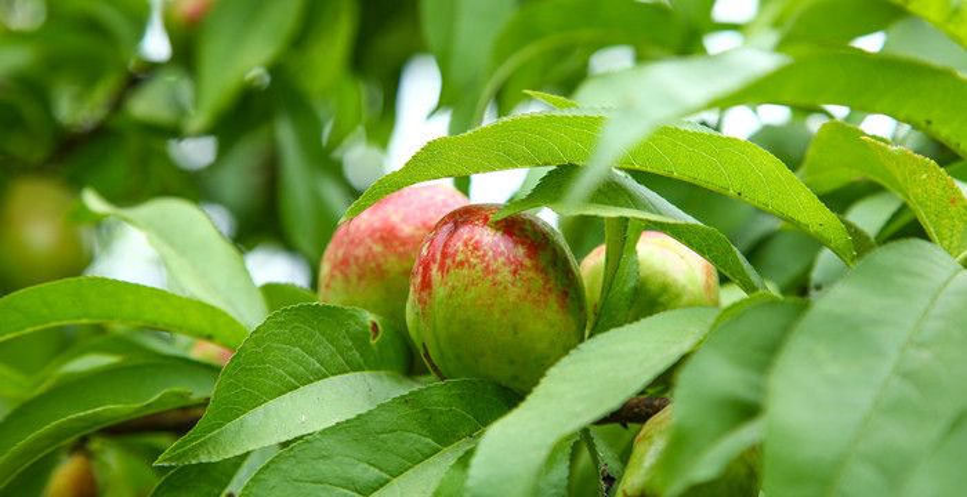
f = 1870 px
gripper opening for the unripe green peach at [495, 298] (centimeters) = 5
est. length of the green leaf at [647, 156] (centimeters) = 13
